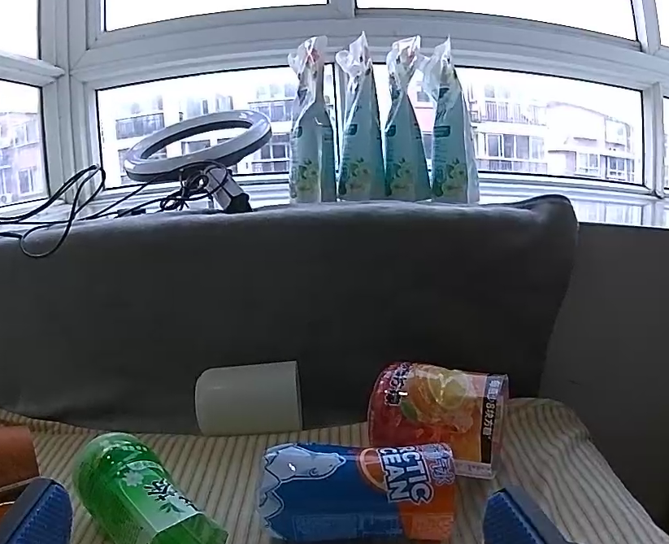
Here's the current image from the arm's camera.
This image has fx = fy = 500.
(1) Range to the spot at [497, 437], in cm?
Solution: Approximately 33.8 centimetres
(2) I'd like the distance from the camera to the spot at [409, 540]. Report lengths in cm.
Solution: Approximately 29.7 centimetres
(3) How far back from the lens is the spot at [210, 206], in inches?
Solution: Approximately 20.8 inches
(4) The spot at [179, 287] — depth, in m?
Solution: Approximately 0.474 metres
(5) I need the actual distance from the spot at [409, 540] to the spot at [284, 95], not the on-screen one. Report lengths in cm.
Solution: Approximately 113.2 centimetres
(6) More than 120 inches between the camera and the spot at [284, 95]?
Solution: No
